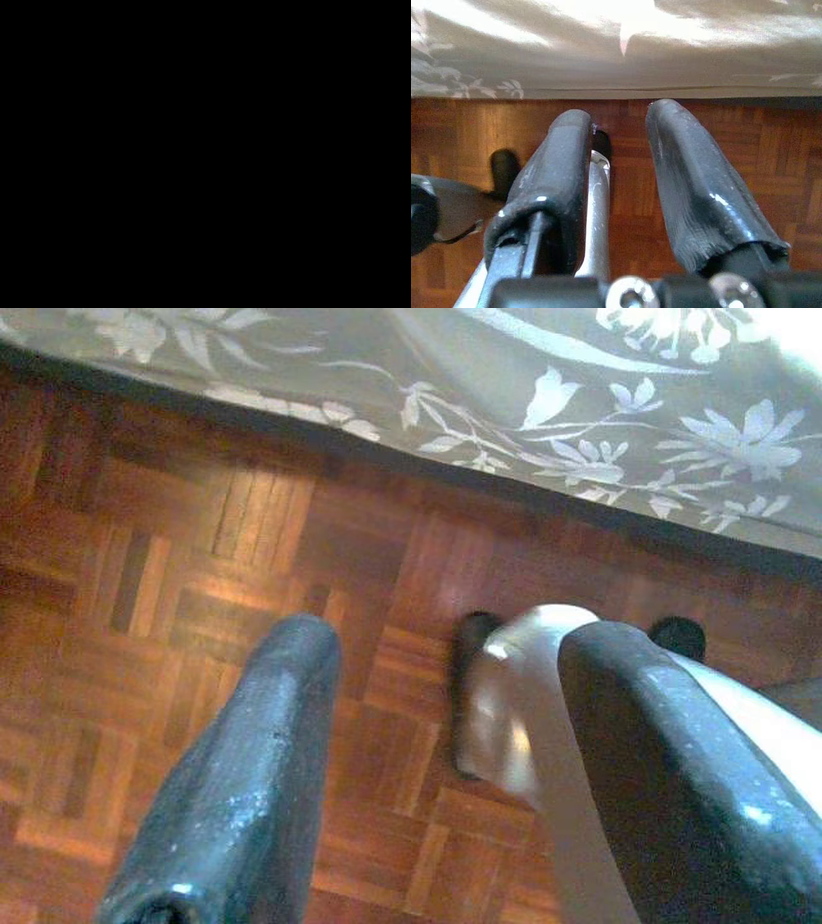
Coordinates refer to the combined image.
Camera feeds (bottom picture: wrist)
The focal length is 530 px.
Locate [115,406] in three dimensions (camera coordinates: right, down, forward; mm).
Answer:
(-359, -252, 622)

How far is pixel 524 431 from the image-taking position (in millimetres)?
358

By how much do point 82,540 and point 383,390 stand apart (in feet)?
1.580

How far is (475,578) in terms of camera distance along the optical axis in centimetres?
64.5

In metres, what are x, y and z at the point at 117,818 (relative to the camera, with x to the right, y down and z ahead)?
(-0.380, 0.262, 0.665)

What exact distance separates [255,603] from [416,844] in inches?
14.74

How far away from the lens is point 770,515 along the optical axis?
1.241 feet

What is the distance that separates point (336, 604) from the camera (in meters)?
0.648

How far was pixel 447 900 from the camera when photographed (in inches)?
26.69

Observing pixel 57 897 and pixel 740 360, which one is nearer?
pixel 740 360

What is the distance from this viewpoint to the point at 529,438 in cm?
36.4

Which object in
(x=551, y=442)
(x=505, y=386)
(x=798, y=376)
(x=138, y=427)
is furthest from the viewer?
(x=138, y=427)

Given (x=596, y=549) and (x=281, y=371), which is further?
(x=596, y=549)

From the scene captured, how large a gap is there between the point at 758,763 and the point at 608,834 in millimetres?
34

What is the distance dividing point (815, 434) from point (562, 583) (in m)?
0.370

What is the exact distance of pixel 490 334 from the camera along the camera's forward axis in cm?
27.6

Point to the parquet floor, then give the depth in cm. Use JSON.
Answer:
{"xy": [166, 577], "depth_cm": 64.3}

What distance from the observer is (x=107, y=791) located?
663mm
